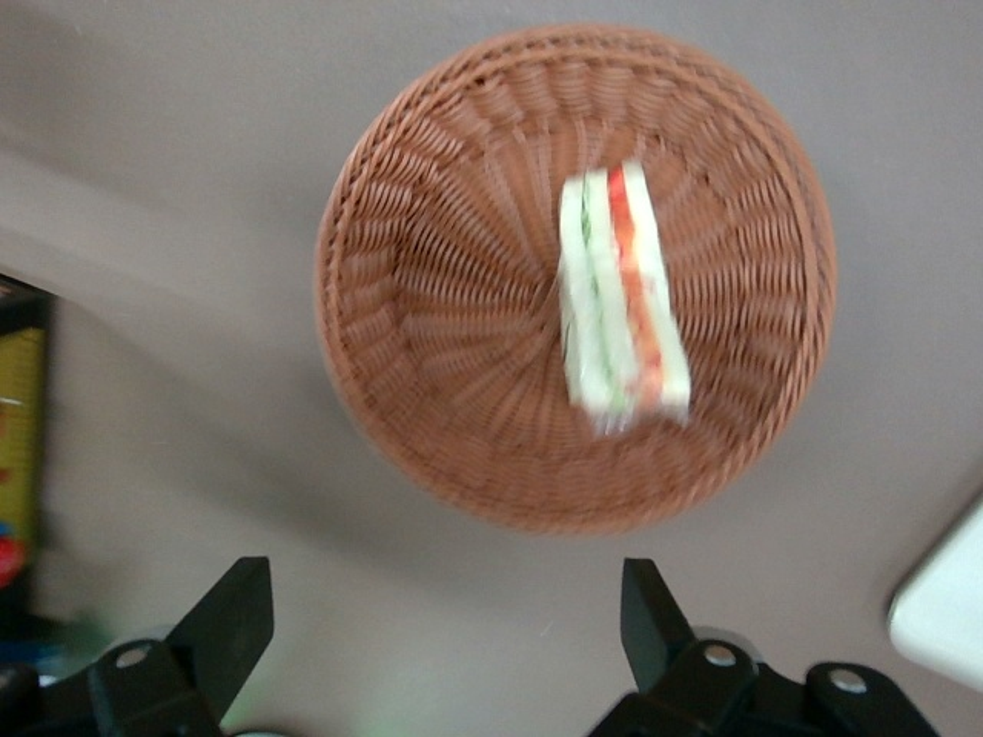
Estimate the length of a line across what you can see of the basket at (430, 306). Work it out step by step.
Real size ≈ 28.9 cm
Edges: (317, 278), (834, 278)
Size in the image = 834 - 317 = 517 px
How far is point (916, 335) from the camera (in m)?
0.372
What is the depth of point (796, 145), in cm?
29.7
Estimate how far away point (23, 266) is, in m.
0.439
